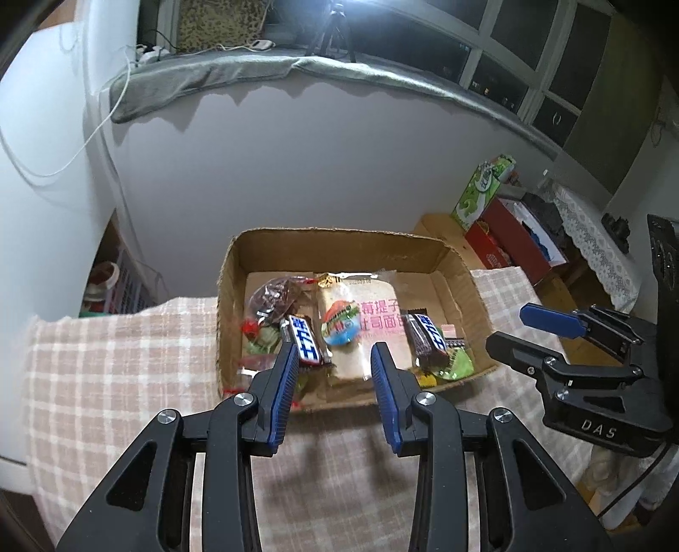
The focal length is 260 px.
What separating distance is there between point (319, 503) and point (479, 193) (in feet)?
3.063

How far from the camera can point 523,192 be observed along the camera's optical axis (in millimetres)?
743

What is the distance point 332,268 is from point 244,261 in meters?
0.102

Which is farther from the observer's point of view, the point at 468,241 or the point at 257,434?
the point at 468,241

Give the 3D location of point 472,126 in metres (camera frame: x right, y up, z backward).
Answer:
(0.409, 0.464, -0.597)

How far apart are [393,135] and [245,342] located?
1.994ft

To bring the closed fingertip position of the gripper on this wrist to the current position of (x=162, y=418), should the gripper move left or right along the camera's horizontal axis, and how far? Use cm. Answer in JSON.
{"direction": "left", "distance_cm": 5.5}

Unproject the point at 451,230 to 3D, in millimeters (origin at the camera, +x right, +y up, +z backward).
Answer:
(415, 185, -856)

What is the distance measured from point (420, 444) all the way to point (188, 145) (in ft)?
2.079

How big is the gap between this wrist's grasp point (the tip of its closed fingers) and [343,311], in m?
0.093

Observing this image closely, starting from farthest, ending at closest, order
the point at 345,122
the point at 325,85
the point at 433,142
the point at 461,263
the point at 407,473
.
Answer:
the point at 433,142 > the point at 345,122 > the point at 325,85 > the point at 461,263 > the point at 407,473

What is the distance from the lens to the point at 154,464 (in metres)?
0.044

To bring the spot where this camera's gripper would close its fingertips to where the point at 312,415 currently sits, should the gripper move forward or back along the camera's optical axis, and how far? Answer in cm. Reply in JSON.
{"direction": "forward", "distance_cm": 8.6}

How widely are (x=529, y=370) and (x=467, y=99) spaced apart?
0.810m

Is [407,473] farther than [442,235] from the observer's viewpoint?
No

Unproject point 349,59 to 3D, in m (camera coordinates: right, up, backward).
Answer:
(0.037, 0.544, -0.464)

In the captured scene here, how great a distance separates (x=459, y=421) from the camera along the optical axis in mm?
66

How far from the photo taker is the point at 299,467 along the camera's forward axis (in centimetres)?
18.5

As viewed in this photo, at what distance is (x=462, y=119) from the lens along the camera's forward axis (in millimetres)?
574

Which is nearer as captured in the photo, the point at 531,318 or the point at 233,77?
the point at 531,318

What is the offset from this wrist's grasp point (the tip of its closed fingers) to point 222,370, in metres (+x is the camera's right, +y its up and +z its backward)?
(-0.082, -0.030, -0.041)

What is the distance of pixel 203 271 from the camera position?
2.588ft

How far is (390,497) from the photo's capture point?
0.176 meters

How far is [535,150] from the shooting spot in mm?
705

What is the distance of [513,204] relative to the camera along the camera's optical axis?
73.1cm

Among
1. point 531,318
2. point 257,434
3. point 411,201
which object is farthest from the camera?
point 411,201

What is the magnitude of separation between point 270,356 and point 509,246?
805 mm
